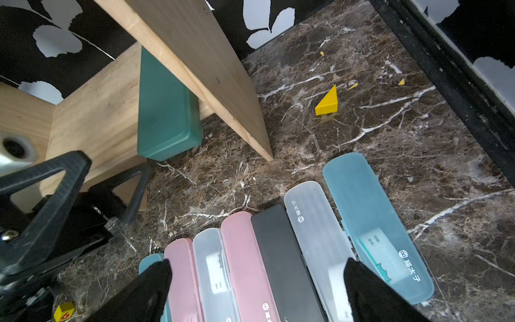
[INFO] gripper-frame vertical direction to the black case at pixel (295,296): down
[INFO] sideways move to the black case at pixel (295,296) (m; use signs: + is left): -0.067
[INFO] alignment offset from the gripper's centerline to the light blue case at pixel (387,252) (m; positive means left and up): -0.195, -0.139
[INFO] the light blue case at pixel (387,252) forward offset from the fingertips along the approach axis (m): 0.125
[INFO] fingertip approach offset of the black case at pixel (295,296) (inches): 4.6
